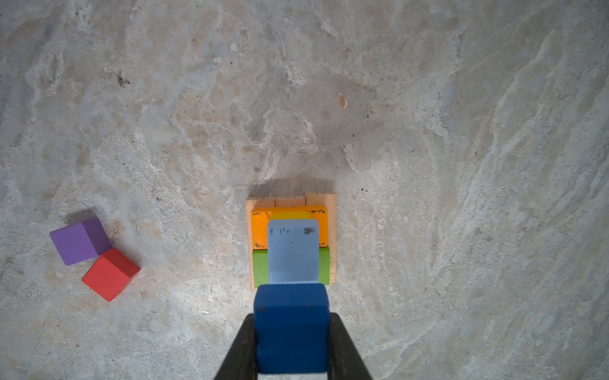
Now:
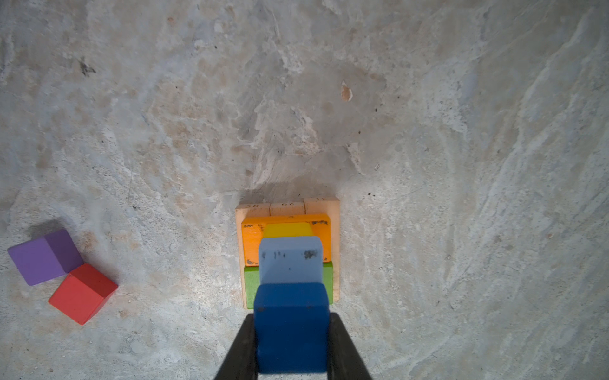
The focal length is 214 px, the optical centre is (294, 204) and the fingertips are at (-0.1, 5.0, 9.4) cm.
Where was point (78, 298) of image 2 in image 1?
[108, 277]
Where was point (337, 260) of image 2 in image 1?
[334, 247]
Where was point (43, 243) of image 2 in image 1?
[81, 228]
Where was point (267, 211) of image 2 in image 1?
[273, 202]
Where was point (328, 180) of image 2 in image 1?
[326, 176]
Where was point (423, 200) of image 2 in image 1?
[410, 196]
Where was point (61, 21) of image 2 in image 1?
[104, 42]
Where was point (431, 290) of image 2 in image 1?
[419, 278]
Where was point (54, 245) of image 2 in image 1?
[89, 230]
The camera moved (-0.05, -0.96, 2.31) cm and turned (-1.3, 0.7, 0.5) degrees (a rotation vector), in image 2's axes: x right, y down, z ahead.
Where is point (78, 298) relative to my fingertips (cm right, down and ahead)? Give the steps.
Same point in image 1: (108, 277)
Lens distortion: small
With the camera's turn undone = (108, 277) rotated by (1.3, -0.7, -0.5) degrees = (105, 274)
Shift in x = 105 - 78 = 27 px
Pixels from centre = 105 - 294 = -189 px
Depth = (focal length * move right - pixels from centre * move ahead) / shift = (214 * (-0.05) - (-189) * 2.31) / 27 = (-10.7 - (-436.59)) / 27 = 425.89 / 27 = 15.8 cm
Right of the camera: about -16.0 cm
Down from the camera: about 6.4 cm
Offset = (right, down, depth) - fingertips = (-16.0, 6.4, 15.8) - (-0.1, 5.0, 9.4) = (-15.9, 1.4, 6.4) cm
Between the fingers? no
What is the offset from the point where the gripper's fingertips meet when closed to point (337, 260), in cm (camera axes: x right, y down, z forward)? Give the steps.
Same point in image 1: (334, 247)
Lens distortion: small
With the camera's turn undone = (334, 247) rotated by (1.3, -0.7, -0.5) degrees = (331, 242)
Shift in y = 242 - 260 = -18 px
Pixels from centre = 242 - 204 = 38 px
Depth = (focal length * move down - pixels from centre * move ahead) / shift = (214 * (-0.96) - 38 * 2.31) / (-18) = (-205.44 - 87.78) / (-18) = -293.22 / (-18) = 16.3 cm
Right of the camera: about 3.4 cm
Down from the camera: about 4.0 cm
Offset = (right, down, depth) - fingertips = (3.4, 4.0, 16.3) - (-0.1, 5.0, 9.4) = (3.5, -1.0, 6.9) cm
Between the fingers? no
